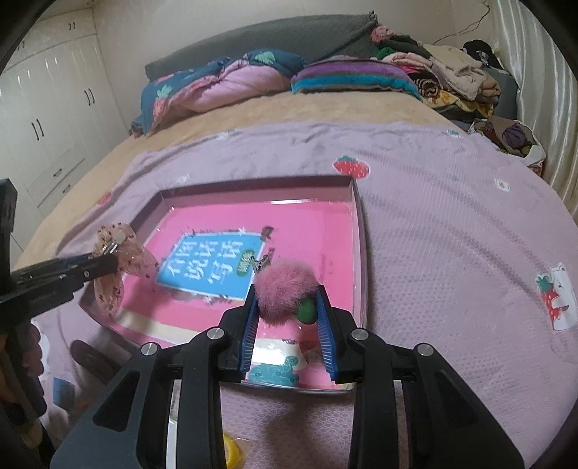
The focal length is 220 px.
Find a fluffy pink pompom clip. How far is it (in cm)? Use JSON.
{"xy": [283, 290], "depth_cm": 10.8}
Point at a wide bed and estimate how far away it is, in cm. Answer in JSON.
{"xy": [253, 115], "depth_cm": 69.5}
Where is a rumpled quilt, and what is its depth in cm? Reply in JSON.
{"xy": [216, 86], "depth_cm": 94.2}
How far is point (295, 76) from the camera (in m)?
0.892
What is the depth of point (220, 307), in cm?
19.2
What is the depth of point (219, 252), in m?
0.239
